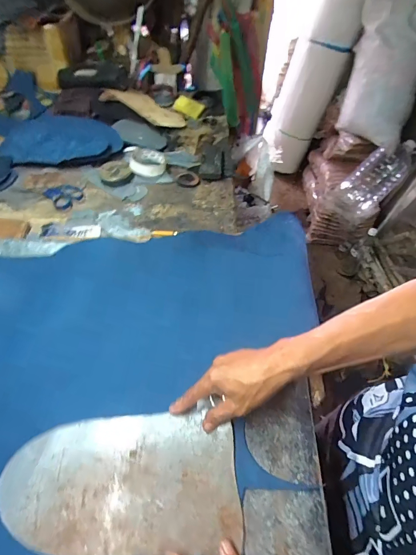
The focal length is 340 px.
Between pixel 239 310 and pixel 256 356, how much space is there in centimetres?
14.9

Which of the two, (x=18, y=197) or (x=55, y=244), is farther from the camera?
(x=18, y=197)

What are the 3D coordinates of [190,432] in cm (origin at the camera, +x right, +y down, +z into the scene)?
(-2.3, 19.9, 44.0)

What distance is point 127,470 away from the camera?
0.418 metres

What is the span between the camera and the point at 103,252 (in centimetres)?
58.6

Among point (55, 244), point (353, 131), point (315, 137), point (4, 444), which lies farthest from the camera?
point (315, 137)

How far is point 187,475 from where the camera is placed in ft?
1.356

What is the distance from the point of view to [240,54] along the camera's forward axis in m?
1.102

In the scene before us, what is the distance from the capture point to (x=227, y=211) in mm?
748

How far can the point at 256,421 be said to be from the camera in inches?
17.80

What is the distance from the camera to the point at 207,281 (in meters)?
0.578

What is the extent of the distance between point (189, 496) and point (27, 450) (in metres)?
0.215

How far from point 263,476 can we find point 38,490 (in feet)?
0.872

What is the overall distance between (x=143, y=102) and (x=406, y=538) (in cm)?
104.6

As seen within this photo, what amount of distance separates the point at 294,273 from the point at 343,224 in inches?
50.21

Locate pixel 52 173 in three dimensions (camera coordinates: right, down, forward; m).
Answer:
(-0.362, -0.243, 0.803)

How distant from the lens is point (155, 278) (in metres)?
0.571

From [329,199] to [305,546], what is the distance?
5.553ft

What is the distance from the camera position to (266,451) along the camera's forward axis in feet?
1.418

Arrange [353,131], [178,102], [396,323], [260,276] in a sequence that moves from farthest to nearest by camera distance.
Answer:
[353,131], [178,102], [260,276], [396,323]

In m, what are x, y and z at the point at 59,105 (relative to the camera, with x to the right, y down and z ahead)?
(-0.413, -0.478, 0.957)

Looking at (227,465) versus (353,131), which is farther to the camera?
(353,131)

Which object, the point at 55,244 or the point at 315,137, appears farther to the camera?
the point at 315,137
